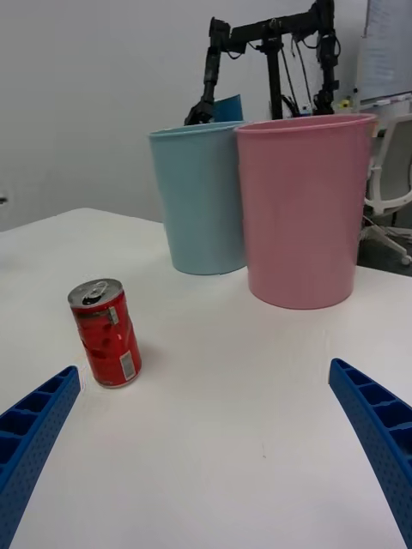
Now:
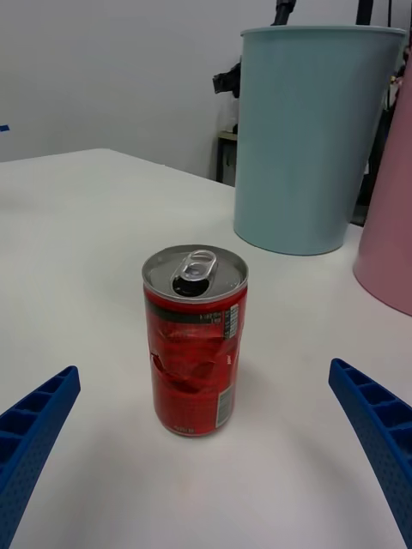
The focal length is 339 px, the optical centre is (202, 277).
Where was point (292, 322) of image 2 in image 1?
[192, 320]
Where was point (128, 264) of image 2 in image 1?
hidden
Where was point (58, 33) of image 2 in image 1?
[39, 116]
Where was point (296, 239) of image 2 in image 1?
[207, 264]
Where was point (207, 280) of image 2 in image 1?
[100, 296]
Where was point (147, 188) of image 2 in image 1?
[112, 238]
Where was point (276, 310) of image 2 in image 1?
[184, 313]
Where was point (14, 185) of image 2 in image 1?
[10, 249]
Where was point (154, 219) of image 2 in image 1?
[114, 262]
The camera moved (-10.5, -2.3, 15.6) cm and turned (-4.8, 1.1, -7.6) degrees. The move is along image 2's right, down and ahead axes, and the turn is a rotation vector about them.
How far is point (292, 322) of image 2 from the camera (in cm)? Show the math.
In image 1: (192, 320)
Lens distortion: small
Without the rotation = (192, 320) rotated by (4.8, -1.1, 7.6) degrees = (182, 289)
Disparity in x = 182 - 292 = -110 px
Pixels from centre = 182 - 202 = -20 px
Depth = (focal length * move right - pixels from centre * move ahead) / disparity = (339 * (-10.5) - (-20) * 15.6) / (-110) = (-3559.5 - (-312)) / (-110) = -3247.5 / (-110) = 29.5 cm
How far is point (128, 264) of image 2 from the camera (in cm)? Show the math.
In image 1: hidden, so can't triangulate
Depth by eye ≈ 37.2 cm
